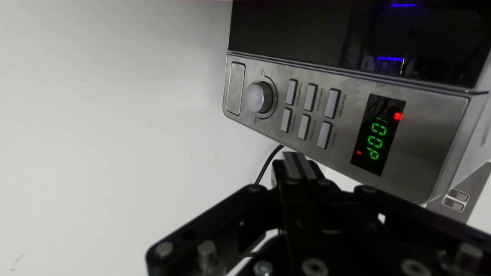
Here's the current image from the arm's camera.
[request] If a robot asked for the rightmost of the round knob and the long button near (333,98) picked the round knob, did it make a mistake?
[reply] Yes
[request] Someone behind the camera is looking at the round knob. Which way should they turn their head to see the long button near (333,98), left or right?
[reply] Right
[request] Placing cropped thumbnails of the display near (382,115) and the small button near (287,113) side by side in their original left-to-right order, which would be at the right end, the small button near (287,113) or the display?
[reply] The display
[request] In a horizontally flipped print of this photo, which half, right or left, should you tell a friend to check for the display?
[reply] Left
